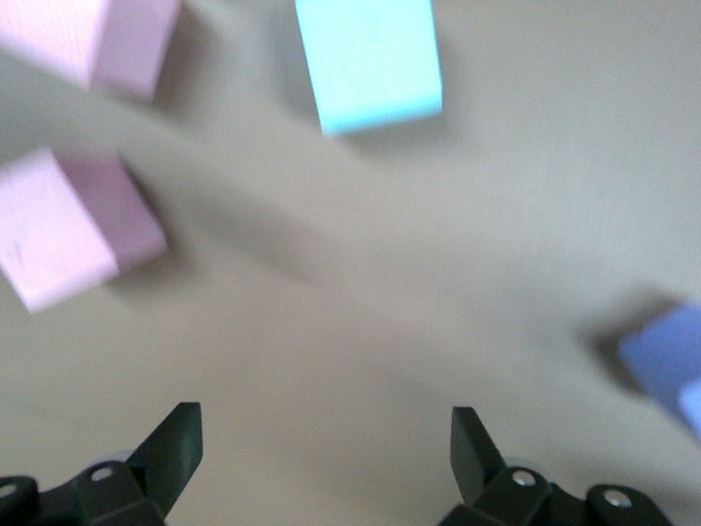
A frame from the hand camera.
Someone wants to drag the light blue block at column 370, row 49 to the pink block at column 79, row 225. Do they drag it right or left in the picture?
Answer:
Left
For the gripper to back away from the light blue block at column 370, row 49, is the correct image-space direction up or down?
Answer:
Down
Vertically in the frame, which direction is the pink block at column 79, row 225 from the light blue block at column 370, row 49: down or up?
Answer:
Down
